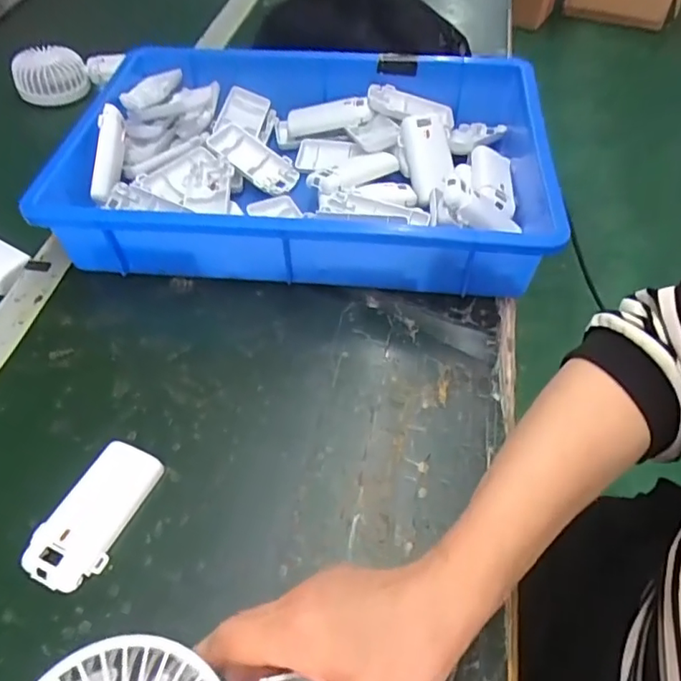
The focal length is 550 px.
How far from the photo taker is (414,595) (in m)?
0.240

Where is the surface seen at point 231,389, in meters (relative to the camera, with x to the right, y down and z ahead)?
(-0.084, 0.038, 0.428)

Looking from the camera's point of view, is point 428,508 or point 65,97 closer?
point 428,508

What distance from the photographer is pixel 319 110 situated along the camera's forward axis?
0.619 meters

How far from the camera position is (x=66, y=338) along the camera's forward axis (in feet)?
1.525

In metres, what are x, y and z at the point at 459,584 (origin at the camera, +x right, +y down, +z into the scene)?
(0.052, 0.106, 0.240)

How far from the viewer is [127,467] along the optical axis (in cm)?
37.2

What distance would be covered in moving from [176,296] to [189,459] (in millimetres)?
163

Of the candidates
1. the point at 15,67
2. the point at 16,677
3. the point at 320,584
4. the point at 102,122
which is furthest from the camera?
the point at 15,67

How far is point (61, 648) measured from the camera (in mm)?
315

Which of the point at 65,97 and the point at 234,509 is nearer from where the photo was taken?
the point at 234,509

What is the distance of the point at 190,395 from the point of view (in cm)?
42.5

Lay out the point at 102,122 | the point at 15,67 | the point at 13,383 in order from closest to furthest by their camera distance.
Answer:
the point at 13,383
the point at 102,122
the point at 15,67

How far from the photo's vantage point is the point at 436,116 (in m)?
0.586

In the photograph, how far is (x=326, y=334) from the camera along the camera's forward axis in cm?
45.9

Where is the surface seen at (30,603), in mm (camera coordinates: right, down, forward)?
(-186, 157, 331)

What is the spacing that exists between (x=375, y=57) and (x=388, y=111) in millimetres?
56

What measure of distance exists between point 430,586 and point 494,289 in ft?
0.935

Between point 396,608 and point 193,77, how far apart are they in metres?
0.606

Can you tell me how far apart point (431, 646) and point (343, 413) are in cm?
20.2

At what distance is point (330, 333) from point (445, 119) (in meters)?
0.298

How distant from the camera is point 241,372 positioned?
0.437m

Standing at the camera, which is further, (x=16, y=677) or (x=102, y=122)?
(x=102, y=122)
